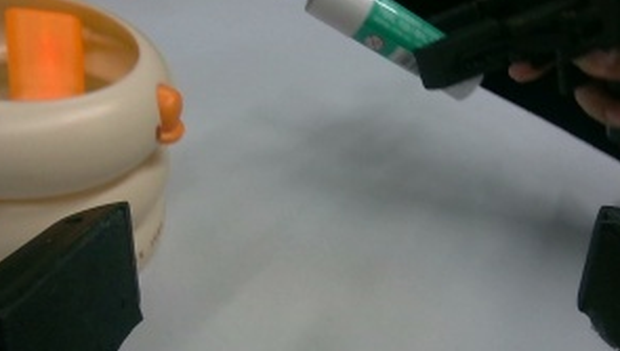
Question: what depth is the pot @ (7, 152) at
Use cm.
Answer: 12.8 cm

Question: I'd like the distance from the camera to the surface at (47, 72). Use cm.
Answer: 18.0 cm

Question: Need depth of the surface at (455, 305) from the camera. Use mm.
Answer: 253 mm

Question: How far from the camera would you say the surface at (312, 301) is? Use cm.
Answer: 22.9 cm

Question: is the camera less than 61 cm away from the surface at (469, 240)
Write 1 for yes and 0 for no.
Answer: 1

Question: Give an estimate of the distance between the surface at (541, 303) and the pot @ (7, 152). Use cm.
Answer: 28.3 cm

